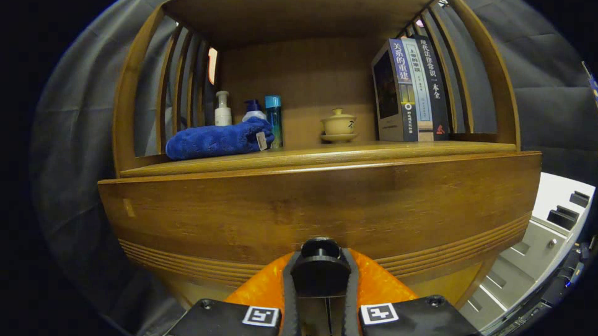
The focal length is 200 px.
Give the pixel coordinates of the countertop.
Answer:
(316,157)

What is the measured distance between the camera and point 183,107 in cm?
43.2

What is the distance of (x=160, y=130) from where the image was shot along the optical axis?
340 millimetres

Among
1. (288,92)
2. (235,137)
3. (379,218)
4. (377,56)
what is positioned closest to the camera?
(379,218)

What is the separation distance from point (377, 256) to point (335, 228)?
0.05m

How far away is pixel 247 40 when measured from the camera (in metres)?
0.50

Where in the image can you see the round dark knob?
(321,250)

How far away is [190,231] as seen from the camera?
0.544 feet

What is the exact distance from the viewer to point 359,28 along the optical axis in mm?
446

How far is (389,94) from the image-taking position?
0.38 meters

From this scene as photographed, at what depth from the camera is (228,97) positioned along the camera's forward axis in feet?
1.88

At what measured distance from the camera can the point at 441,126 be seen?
1.057 feet

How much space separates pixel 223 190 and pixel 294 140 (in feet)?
1.39

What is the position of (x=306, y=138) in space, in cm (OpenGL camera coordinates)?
(2.0, 9.3, -55.7)

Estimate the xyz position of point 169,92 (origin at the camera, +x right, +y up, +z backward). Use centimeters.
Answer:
(-30.2, 19.9, -36.8)

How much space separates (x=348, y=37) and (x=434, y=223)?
63.5cm

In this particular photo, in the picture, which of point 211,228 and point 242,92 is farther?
point 242,92

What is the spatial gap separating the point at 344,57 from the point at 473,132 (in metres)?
0.43

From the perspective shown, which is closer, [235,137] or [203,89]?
[235,137]
